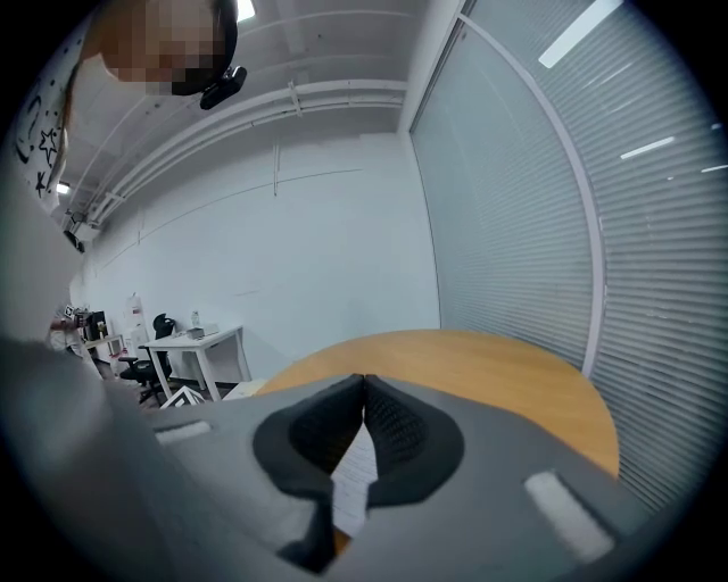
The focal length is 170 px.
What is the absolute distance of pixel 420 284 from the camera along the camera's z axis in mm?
1632

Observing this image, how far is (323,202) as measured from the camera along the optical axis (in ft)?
5.207

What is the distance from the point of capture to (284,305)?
1.603 meters

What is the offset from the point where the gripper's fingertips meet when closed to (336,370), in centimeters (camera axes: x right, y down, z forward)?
(-9.9, 24.5, 49.0)

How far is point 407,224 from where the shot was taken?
162.8 centimetres

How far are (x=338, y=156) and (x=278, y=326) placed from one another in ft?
6.325

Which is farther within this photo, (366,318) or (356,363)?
(366,318)

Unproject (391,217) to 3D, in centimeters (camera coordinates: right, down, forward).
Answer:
(27.0, -71.9, 162.2)

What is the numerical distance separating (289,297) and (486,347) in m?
1.602

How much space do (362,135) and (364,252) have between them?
4.699ft

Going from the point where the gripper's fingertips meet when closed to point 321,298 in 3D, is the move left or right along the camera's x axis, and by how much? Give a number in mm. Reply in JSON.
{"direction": "left", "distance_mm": 411}

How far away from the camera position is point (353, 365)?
0.622 m

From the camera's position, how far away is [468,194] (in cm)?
83.8

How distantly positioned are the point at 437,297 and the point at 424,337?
68.6 cm

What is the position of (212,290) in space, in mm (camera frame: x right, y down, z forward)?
(-1706, 8, 1543)

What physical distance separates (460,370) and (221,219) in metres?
2.418

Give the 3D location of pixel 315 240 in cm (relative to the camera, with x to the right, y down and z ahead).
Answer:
(-47.7, -48.0, 159.5)

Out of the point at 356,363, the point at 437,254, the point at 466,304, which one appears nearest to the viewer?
the point at 356,363

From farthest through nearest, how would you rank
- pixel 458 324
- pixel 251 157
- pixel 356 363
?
pixel 251 157
pixel 458 324
pixel 356 363

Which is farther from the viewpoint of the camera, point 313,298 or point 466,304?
point 313,298

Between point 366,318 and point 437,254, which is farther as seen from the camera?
point 366,318

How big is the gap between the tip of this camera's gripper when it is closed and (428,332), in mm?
862

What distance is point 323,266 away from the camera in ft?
5.274

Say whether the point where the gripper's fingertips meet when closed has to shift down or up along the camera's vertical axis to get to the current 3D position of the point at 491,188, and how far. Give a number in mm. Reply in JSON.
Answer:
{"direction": "up", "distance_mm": 552}

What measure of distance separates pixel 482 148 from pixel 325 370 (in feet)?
4.158

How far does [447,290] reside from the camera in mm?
1245

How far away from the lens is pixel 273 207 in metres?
1.553
